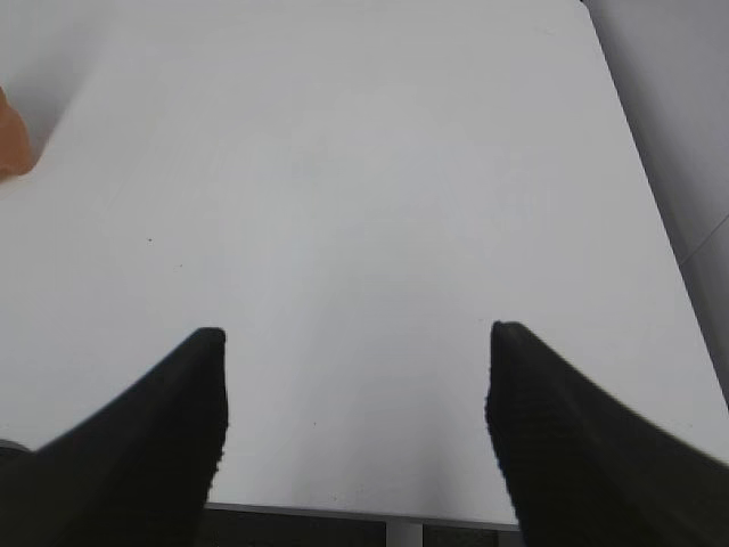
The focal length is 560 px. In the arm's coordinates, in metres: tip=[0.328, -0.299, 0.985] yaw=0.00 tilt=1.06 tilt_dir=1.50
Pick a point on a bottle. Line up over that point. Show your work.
Bottle: pixel (13, 136)
Going straight down, the gripper lands at: (306, 545)
Offset right in the picture ≈ -0.224 m
Offset up in the picture ≈ 0.263 m
Picture right, in the arm's axes = (cos(yaw), sin(yaw)) = (cos(0.00), sin(0.00)) = (1.000, 0.000)
Picture up, in the arm's axes = (-sin(yaw), cos(yaw)) = (0.000, 1.000)
Move = offset right × picture right + offset up × picture up = -0.224 × (1.000, 0.000) + 0.263 × (0.000, 1.000) = (-0.224, 0.263) m
New position = tip + move = (0.328, -0.299) + (-0.224, 0.263) = (0.104, -0.036) m
Distance to move = √((-0.224)² + 0.263²) = 0.345 m
Already lined up (within 0.02 m)? 0.345 ≥ 0.02, so no
